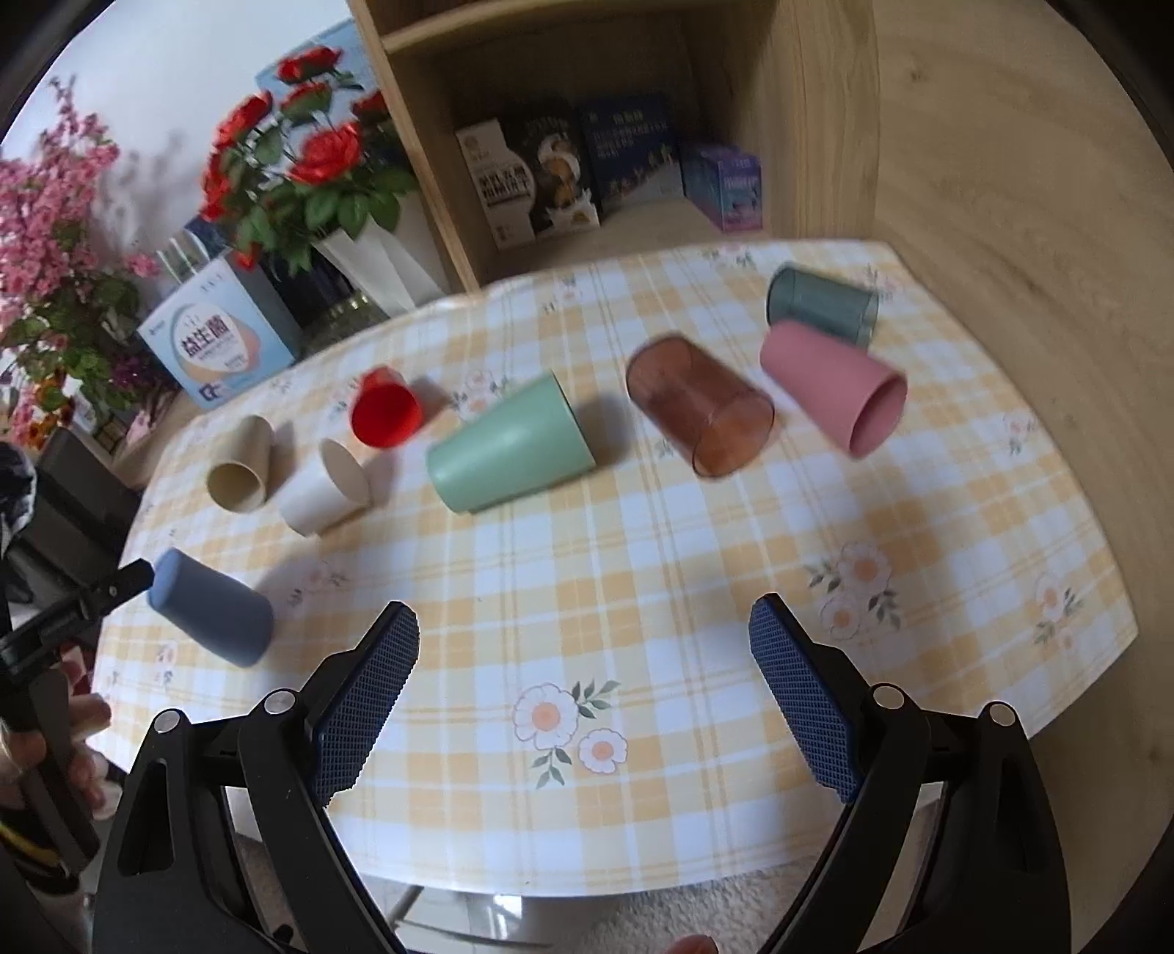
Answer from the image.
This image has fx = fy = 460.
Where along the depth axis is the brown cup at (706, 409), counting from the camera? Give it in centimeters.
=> 26.1 centimeters
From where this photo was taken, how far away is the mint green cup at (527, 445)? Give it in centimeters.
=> 28.5 centimeters
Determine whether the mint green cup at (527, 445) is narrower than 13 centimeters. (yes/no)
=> yes
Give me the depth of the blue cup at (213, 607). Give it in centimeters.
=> 25.3 centimeters
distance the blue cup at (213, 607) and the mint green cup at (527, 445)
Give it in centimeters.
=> 27.4 centimeters
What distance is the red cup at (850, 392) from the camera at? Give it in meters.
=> 0.251 meters
